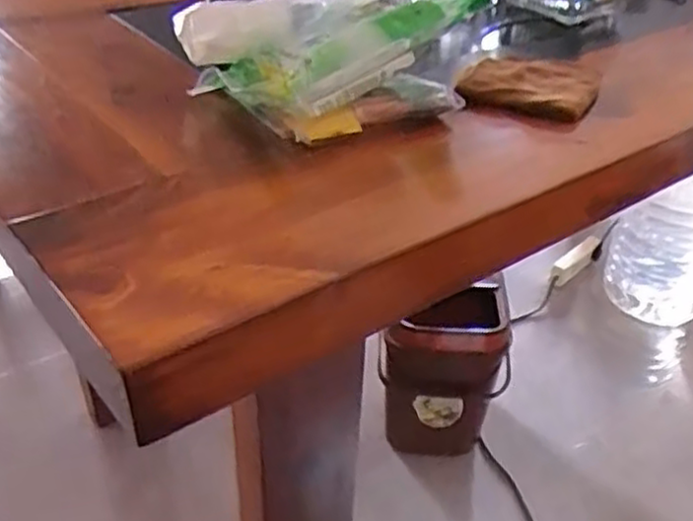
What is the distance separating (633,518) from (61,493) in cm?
97.0

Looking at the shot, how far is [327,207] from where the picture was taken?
1.965 ft

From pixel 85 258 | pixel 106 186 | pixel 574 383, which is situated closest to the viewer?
pixel 85 258

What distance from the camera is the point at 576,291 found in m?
1.825

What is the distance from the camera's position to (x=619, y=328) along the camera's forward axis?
164.9cm

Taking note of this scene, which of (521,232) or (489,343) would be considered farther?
(489,343)

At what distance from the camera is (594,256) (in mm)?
1767

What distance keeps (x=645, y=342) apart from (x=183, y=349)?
138.8 centimetres

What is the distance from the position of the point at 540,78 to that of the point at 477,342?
0.458 meters

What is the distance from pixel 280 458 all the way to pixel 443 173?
1.079ft

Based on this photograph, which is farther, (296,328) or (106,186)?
(106,186)

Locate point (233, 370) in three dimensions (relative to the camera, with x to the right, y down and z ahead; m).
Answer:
(-0.071, 0.070, 0.477)

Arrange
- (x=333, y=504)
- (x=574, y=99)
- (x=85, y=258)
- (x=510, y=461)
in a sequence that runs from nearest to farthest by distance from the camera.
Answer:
1. (x=85, y=258)
2. (x=574, y=99)
3. (x=333, y=504)
4. (x=510, y=461)

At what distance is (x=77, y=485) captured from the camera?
1298 mm

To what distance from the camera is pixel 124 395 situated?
0.443 m

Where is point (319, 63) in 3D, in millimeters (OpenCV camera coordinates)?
(-22, -166, 640)

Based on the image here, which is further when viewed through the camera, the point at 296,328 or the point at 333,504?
the point at 333,504

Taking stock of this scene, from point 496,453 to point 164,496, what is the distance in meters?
0.573

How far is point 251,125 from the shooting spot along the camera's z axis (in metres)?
0.695

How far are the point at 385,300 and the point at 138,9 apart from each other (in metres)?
0.592

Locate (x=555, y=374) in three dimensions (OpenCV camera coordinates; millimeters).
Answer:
(443, 241, 1555)

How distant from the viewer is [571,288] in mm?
1825

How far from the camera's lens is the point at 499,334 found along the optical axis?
1130 mm
